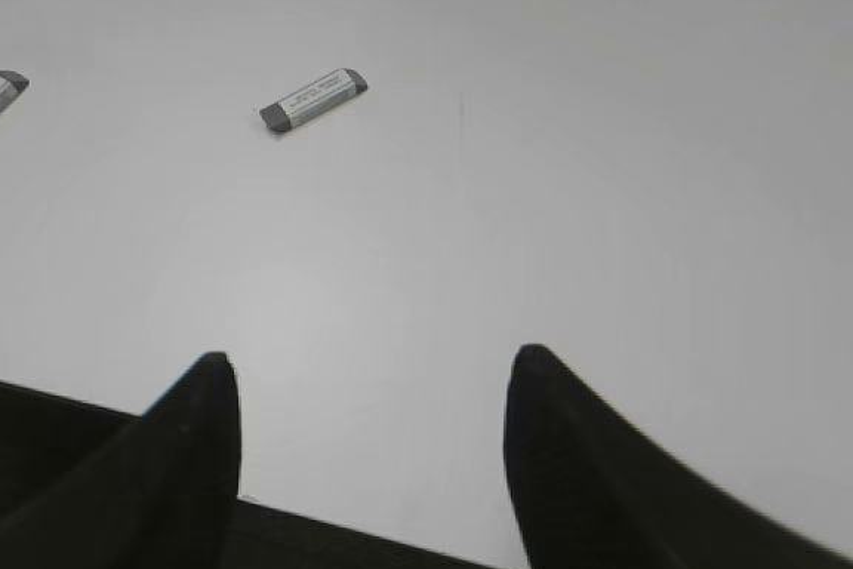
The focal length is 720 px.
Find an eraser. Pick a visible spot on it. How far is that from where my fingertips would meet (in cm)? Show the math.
Where the fingertips would meet: at (375, 406), depth ≈ 12.1 cm
Eraser: at (341, 85), depth ≈ 41.3 cm
Forward = object depth − fingertip depth = 41.3 − 12.1 = 29.2 cm
Right of the fingertips ≈ -2.2 cm
Down from the fingertips ≈ -12.2 cm
Distance = √(forward² + right² + down²) = √(29.2² + (-2.2)² + (-12.2)²) = 31.7 cm
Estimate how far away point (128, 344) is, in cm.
35.7
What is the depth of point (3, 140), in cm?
41.8
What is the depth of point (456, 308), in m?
0.36
